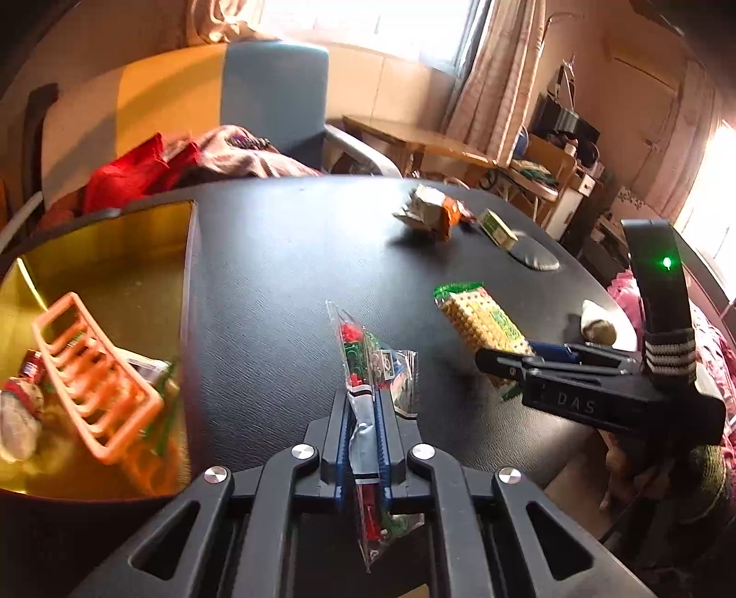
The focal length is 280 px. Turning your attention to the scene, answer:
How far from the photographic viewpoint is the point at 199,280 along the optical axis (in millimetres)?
243

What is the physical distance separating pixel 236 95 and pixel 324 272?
2.757ft

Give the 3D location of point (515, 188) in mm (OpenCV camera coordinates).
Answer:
(1061, -916, 1592)

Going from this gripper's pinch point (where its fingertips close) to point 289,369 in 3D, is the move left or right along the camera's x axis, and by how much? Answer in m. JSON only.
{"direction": "left", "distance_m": 0.053}

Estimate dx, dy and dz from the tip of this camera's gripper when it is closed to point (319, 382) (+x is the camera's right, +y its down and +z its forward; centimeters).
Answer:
(-3.0, 1.0, 6.9)

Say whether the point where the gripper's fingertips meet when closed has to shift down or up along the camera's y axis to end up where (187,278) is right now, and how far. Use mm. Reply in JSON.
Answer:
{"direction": "up", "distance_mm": 63}

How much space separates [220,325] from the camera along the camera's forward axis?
214 mm

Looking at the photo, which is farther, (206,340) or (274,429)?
(206,340)

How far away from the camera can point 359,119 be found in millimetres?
995

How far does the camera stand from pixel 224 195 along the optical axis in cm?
37.0

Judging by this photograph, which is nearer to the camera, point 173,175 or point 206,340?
point 206,340

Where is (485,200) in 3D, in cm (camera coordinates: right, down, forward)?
(30.0, -29.2, 59.2)

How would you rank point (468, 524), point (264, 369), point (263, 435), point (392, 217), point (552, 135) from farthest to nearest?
1. point (552, 135)
2. point (392, 217)
3. point (264, 369)
4. point (263, 435)
5. point (468, 524)

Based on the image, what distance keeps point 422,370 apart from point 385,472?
159mm

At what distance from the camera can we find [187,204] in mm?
234

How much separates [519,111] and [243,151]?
1457 mm

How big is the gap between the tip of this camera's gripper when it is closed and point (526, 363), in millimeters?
98

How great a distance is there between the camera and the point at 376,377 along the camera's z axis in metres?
0.123

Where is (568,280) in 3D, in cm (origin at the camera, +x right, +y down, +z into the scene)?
(38.4, -7.6, 42.0)

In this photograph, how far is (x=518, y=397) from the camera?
0.726 feet

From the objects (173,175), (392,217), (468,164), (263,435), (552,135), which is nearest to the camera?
(263,435)

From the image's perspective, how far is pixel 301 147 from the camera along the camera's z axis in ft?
2.777

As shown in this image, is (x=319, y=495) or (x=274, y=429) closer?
(x=319, y=495)

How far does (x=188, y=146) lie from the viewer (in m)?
0.452

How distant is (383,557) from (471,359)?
18.0 cm

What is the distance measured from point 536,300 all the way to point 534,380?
27.5cm

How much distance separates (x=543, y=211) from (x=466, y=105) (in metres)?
0.953
